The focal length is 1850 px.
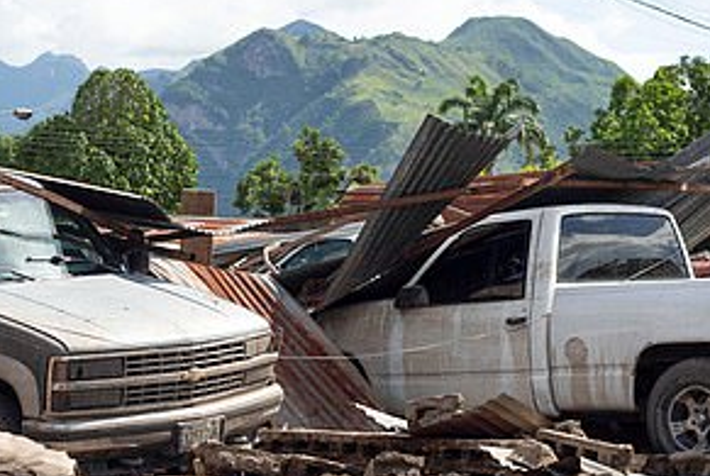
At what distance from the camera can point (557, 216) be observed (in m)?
14.2

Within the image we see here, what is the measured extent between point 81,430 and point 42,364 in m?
0.45

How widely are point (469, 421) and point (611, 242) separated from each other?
8.93 feet

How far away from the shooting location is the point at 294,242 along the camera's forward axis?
16.7m

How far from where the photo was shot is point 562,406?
545 inches

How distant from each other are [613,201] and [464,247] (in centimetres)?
249

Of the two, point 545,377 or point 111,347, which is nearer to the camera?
point 111,347

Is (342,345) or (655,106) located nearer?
(342,345)

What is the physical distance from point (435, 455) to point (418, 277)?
8.70ft

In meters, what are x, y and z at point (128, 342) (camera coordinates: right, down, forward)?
(-1.37, 0.63, 11.15)

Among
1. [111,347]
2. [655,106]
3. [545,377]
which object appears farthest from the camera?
[655,106]

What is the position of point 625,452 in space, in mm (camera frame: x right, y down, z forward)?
(1708, 1354, 11673)

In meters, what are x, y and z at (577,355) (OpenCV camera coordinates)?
(1.64, 0.87, 13.73)

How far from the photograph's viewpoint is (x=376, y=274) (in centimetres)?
1486

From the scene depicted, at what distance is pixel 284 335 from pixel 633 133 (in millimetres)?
51287

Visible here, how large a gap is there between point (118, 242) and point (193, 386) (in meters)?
2.10

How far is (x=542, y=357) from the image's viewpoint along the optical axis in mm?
13809

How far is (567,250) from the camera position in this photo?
14056mm

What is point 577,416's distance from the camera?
13926mm

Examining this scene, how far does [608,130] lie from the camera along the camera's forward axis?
68602 mm

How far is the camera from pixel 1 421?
1101 cm

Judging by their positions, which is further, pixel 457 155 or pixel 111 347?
pixel 457 155

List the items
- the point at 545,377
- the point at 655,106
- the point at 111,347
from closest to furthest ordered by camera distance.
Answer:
1. the point at 111,347
2. the point at 545,377
3. the point at 655,106
